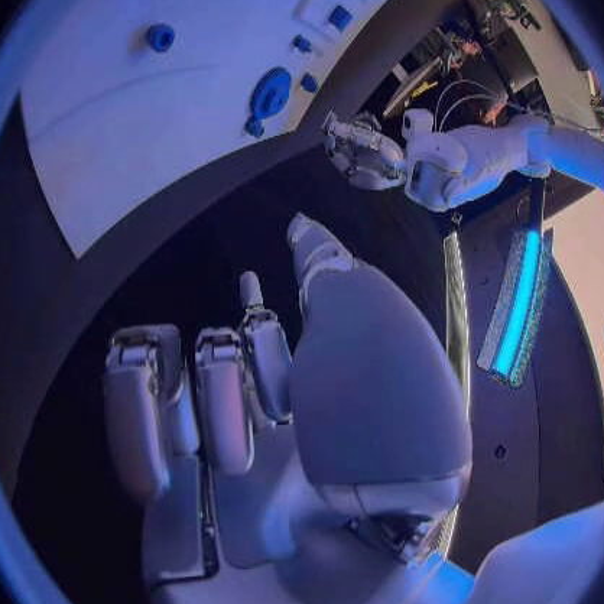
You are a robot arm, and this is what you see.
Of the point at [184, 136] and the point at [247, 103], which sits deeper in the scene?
The point at [247, 103]
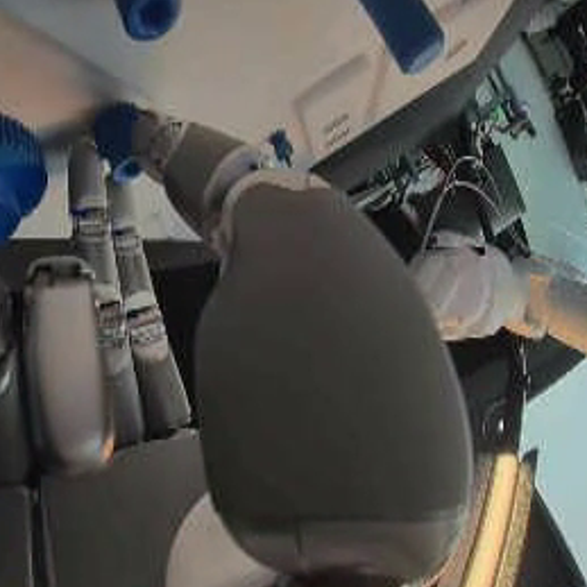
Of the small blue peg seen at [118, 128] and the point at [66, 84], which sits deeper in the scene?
The small blue peg seen at [118, 128]
